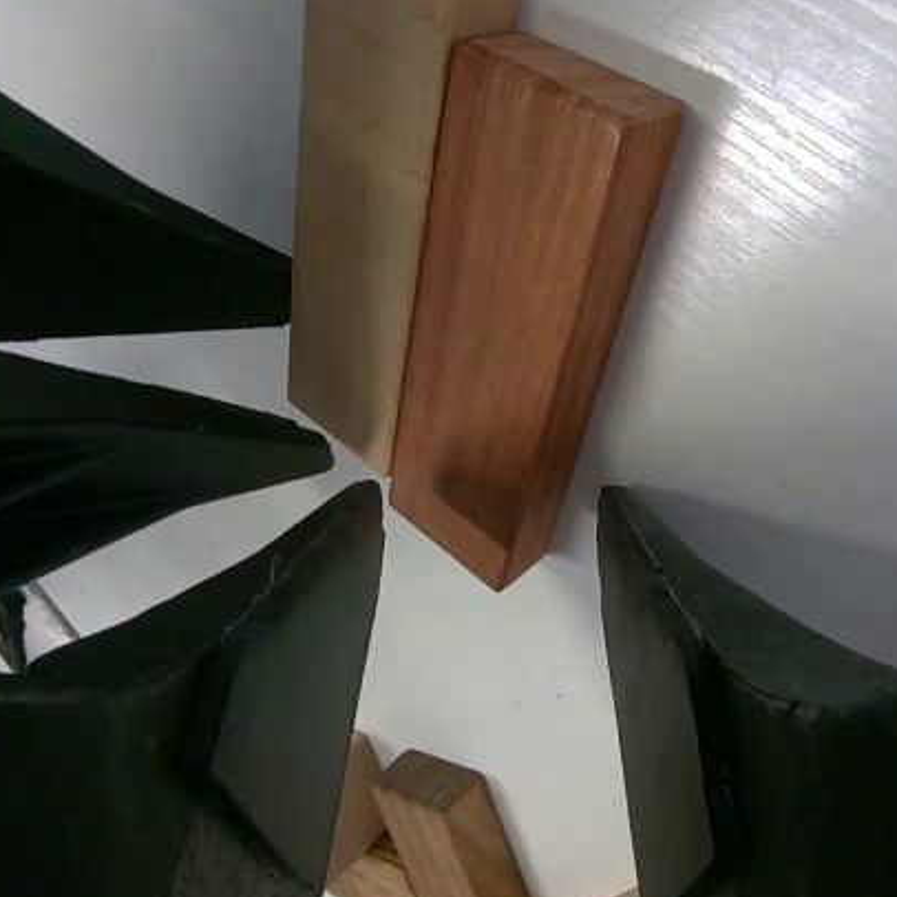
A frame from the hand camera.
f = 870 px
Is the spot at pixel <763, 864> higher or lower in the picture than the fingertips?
lower
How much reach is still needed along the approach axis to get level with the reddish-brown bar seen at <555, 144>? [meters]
0.013
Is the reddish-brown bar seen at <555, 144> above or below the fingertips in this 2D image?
above
